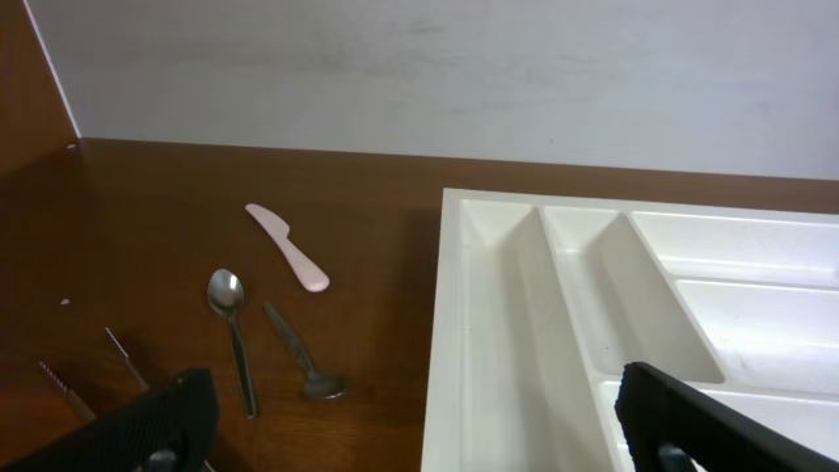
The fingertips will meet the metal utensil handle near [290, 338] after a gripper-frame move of 99 mm left, 139 mm down and 185 mm forward.
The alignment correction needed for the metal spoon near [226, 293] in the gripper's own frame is 160 mm left and 122 mm down.
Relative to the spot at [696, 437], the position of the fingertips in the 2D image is higher.
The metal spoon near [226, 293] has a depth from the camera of 349 mm.
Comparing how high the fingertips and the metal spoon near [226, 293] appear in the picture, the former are lower.
